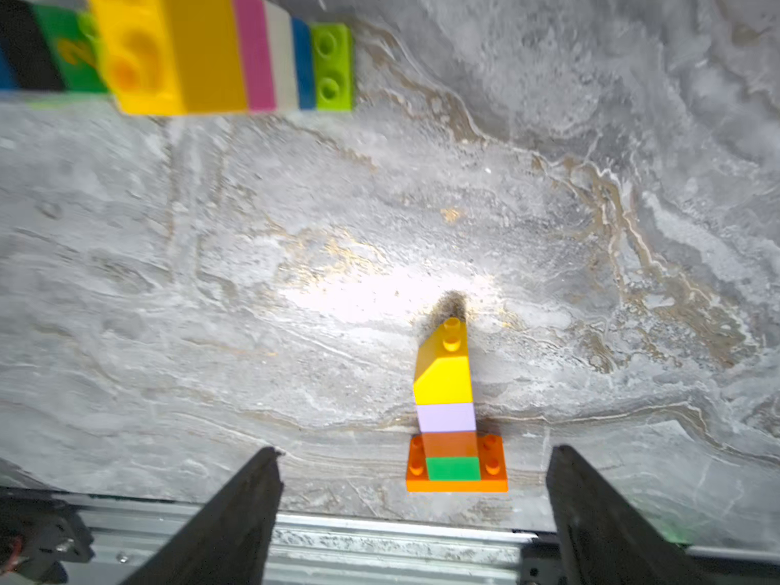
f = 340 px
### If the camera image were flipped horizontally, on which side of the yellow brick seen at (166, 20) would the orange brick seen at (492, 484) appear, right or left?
Left

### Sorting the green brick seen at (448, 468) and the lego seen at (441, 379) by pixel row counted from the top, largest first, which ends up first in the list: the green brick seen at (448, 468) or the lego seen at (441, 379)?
The green brick

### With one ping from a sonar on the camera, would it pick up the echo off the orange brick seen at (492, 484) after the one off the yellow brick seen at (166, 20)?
Yes

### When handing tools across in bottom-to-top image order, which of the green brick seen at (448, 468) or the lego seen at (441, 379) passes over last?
The lego

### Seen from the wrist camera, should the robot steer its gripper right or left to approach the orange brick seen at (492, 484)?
Right

